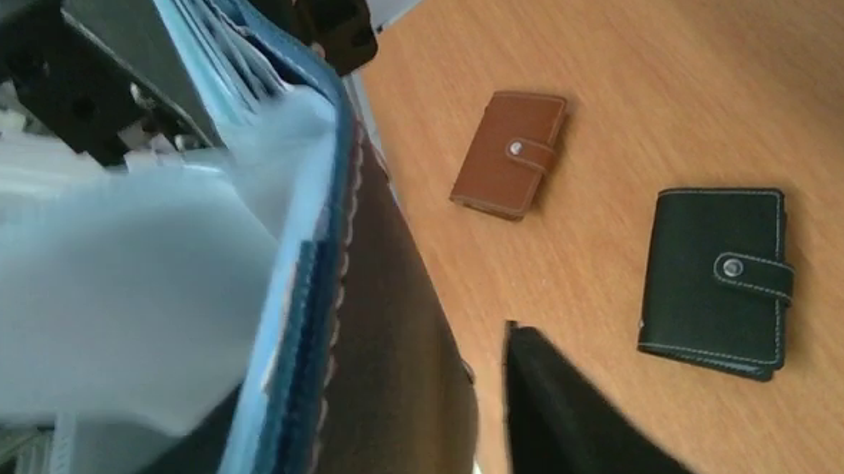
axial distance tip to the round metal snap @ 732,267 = 19.3 centimetres
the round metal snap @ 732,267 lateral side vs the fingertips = Right
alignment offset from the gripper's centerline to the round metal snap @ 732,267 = 18.3 centimetres to the right and 12.6 centimetres down
